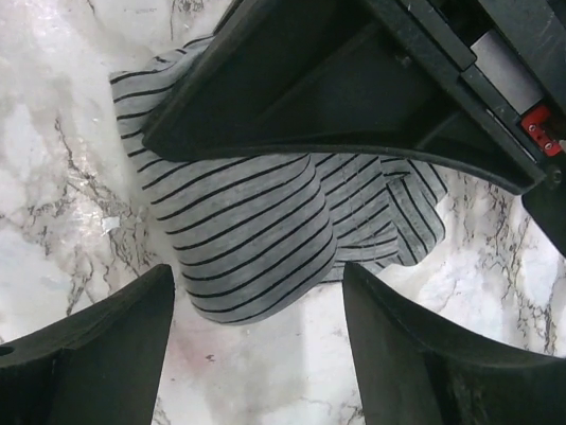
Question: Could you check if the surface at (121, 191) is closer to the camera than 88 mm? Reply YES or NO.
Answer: NO.

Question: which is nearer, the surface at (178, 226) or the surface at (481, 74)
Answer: The surface at (481, 74).

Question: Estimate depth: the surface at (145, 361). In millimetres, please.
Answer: ~113 mm.

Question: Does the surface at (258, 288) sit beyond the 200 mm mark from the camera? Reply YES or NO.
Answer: NO.

